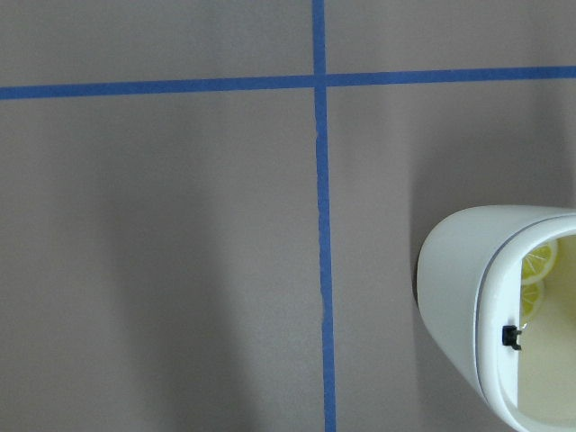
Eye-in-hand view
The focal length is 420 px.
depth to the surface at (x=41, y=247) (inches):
13.7
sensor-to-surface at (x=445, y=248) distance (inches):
12.0
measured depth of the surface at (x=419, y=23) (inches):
13.4
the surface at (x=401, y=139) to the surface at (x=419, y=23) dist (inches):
3.7
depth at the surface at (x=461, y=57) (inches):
13.6
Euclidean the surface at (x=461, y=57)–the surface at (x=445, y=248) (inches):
6.4
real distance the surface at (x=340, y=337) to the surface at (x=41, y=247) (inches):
10.4
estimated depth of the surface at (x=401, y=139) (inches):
13.8
